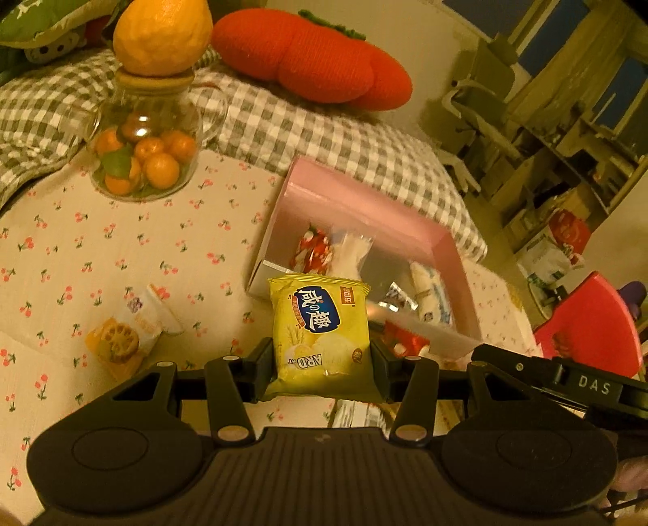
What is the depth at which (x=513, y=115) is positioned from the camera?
1.730 m

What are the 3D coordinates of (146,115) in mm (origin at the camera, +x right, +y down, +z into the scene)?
(-168, -152, 223)

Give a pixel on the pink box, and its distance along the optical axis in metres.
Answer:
(365, 202), 0.403 metres

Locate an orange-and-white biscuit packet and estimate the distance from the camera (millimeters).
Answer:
[126,336], 178 millimeters

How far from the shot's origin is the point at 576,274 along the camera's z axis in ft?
4.175

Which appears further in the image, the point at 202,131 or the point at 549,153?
the point at 549,153

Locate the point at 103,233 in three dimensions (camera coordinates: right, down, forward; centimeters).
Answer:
(-20.3, -3.9, 22.7)

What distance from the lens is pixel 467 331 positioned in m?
0.320

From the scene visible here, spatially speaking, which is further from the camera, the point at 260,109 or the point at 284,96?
the point at 284,96

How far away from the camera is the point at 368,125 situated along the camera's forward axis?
18.73 inches

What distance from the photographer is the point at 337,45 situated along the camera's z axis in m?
0.342

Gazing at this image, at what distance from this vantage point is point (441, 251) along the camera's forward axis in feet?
1.393

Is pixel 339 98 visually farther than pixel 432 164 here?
No

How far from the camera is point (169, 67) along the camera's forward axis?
0.630 feet

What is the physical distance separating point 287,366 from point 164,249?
18.4 centimetres

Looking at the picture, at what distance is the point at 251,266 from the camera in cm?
28.4

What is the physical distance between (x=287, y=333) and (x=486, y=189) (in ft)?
8.201

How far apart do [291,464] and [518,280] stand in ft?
5.961

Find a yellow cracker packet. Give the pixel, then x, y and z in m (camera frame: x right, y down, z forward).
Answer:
[320,332], at (0.000, 0.029, 0.148)

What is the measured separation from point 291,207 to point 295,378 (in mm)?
263
